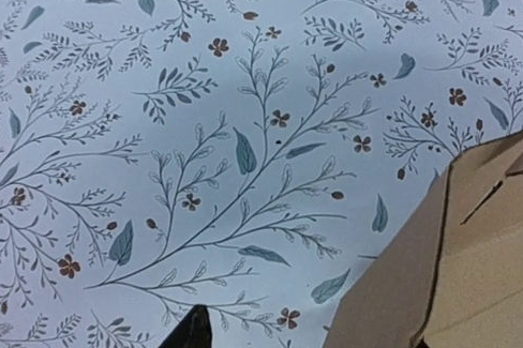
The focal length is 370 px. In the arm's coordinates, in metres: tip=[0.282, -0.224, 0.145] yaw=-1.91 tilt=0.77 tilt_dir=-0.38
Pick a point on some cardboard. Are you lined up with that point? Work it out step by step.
Cardboard: at (478, 281)
Spot straight below the gripper: (283, 285)
Gap right in the picture ≈ 0.141 m
Gap up in the picture ≈ -0.005 m
Picture right, in the arm's axes = (cos(yaw), sin(yaw)) = (cos(-1.91), sin(-1.91)) = (-0.333, -0.943)
Picture up, in the arm's axes = (-sin(yaw), cos(yaw)) = (0.943, -0.333)
Move = gap right * picture right + gap up * picture up = 0.141 * (-0.333, -0.943) + (-0.005) * (0.943, -0.333) = (-0.052, -0.131) m
Goal = tip + move = (0.282, -0.224) + (-0.052, -0.131) = (0.230, -0.355) m
Length of the move = sqrt((-0.052)^2 + (-0.131)^2) = 0.141 m
Lined up (within 0.02 m)? 0.141 >= 0.02, so no
